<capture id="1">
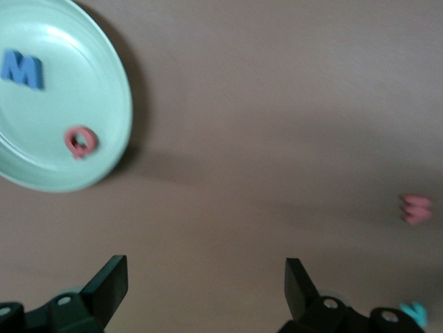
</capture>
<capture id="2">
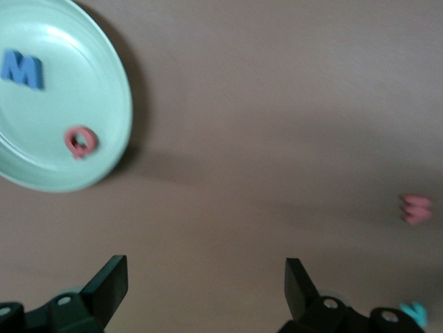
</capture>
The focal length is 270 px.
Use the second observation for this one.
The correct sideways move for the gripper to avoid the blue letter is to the right.
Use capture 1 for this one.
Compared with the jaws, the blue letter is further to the left in the image.
